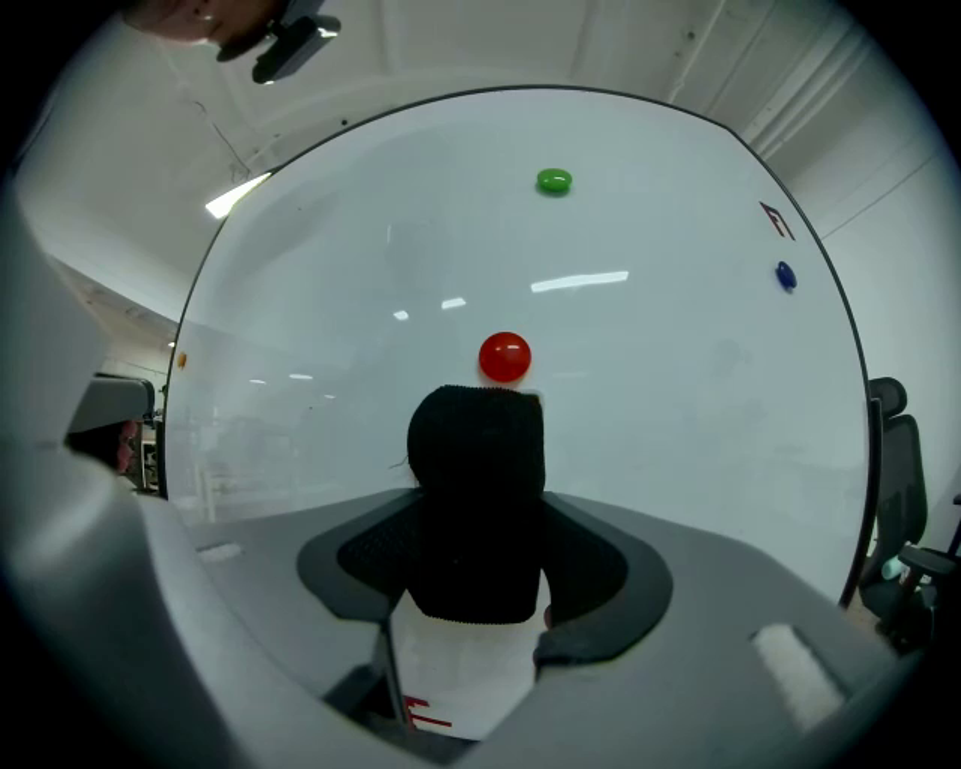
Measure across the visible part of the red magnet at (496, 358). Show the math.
Physical size: about 2.9 cm
Edges: (478, 358), (530, 358)
Size in pixels = 530 - 478 = 52 px
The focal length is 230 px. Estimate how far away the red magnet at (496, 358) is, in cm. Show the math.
Distance = focal length * physical size / size in pixels = 230 * 2.9 / 52 = 12.8 cm
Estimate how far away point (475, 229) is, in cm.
15.5
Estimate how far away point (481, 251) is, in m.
0.150
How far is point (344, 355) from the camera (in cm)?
15.0
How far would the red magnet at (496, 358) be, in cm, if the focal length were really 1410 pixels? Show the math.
Distance = focal length * physical size / size in pixels = 1410 * 2.9 / 52 = 78.6 cm
